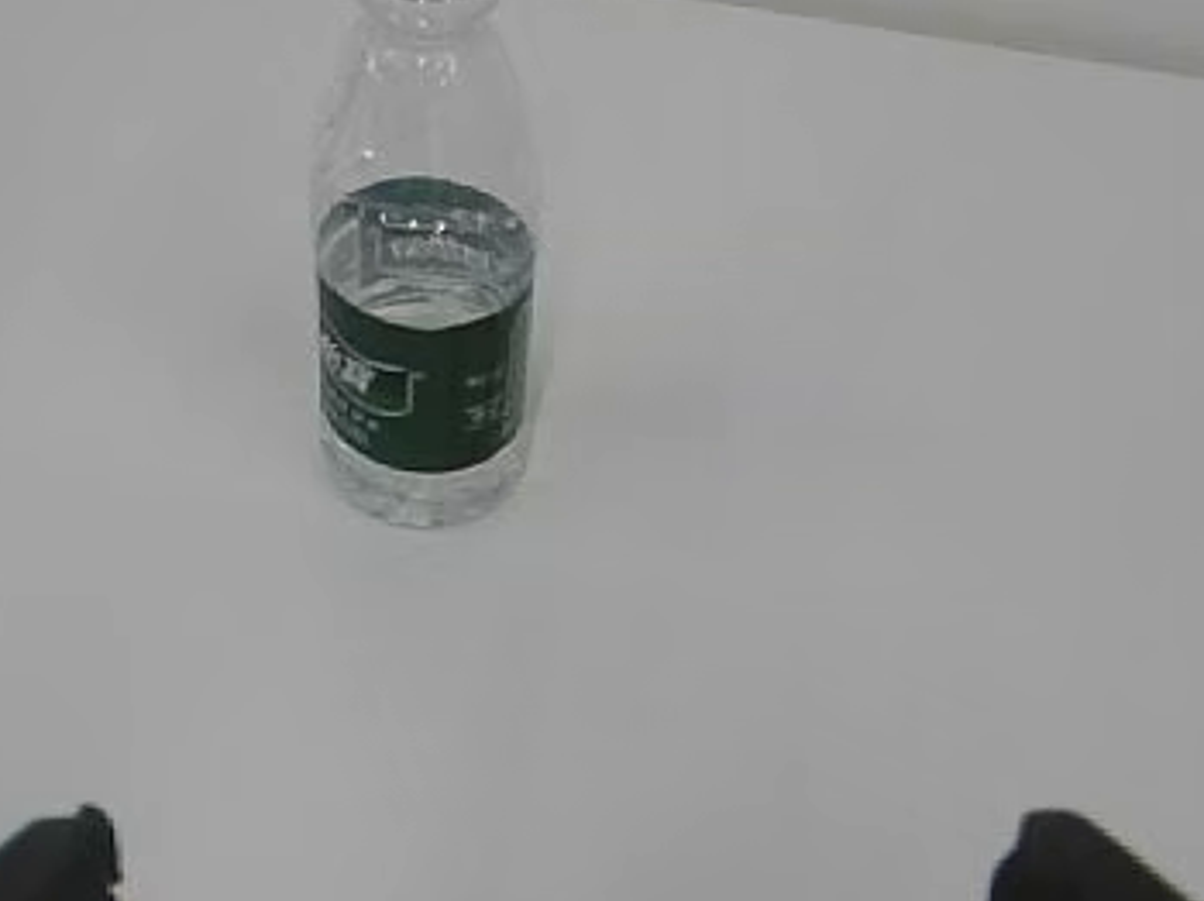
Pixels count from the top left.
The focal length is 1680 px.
(1) In this photo, which way must the dark green label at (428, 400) travel vertically to reach the bottle: up or down?
Solution: up
(2) width of the dark green label less than 32 mm?
Solution: No.
